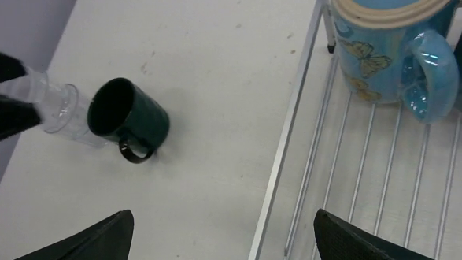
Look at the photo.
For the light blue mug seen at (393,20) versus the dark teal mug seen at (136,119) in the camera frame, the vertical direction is up.
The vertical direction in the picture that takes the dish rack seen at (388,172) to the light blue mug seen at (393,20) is up.
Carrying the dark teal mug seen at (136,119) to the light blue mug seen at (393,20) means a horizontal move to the right in the frame.
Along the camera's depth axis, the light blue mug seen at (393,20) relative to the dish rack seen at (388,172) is closer.
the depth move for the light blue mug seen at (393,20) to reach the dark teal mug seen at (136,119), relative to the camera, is farther
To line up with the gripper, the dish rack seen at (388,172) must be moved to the left in this image.
